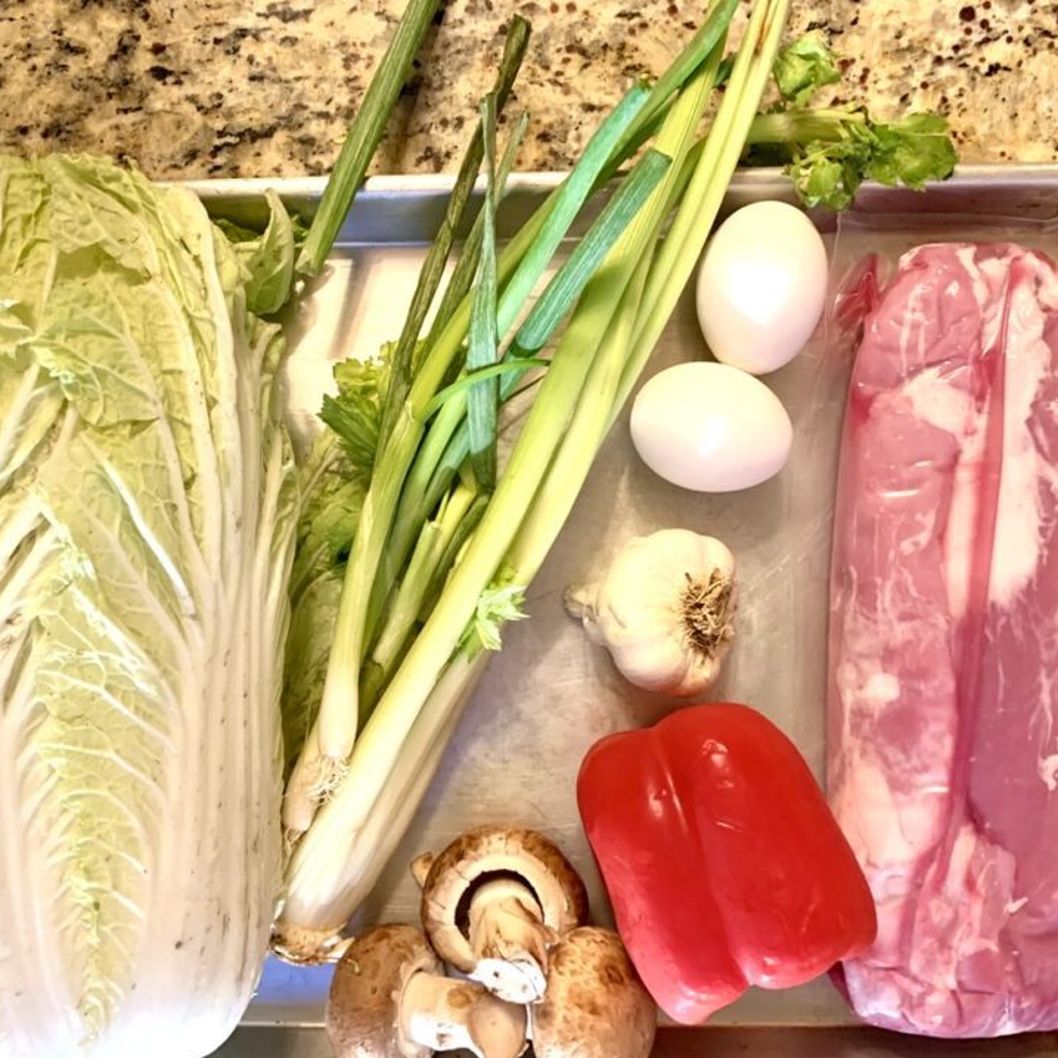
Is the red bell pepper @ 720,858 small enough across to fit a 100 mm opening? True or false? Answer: true
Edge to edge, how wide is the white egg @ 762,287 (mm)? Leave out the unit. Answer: 44
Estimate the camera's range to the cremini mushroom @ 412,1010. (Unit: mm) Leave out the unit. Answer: 578
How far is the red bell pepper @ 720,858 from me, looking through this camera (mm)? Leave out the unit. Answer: 574
